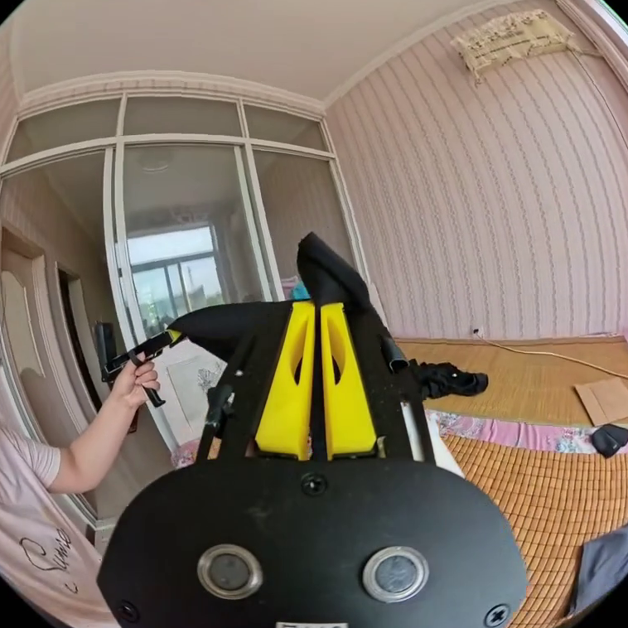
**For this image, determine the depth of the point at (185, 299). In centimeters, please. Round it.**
130 cm.

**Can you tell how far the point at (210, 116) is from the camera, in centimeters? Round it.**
126 cm.

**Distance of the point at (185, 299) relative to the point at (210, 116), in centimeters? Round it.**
140 cm.

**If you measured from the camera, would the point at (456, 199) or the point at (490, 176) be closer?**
The point at (490, 176).

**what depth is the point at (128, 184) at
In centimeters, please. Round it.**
101 cm.

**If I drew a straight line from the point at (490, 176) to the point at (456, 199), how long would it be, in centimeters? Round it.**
31 cm.

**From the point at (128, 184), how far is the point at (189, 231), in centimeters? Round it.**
52 cm.

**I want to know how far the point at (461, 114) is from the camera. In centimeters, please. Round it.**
107 cm.

